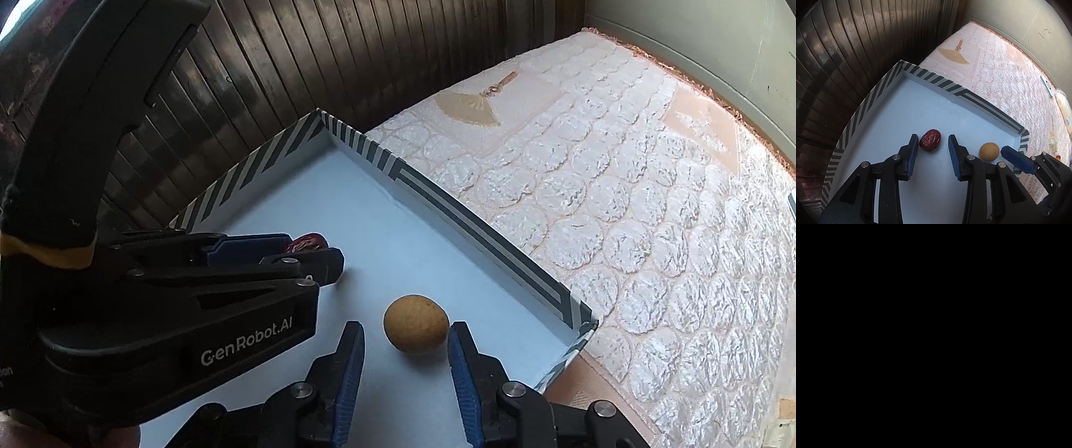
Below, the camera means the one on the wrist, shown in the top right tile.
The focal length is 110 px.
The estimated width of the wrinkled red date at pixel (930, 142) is 3 centimetres.
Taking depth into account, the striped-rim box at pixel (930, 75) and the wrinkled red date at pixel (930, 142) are 8 centimetres apart.
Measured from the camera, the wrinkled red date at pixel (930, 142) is 12 centimetres away.
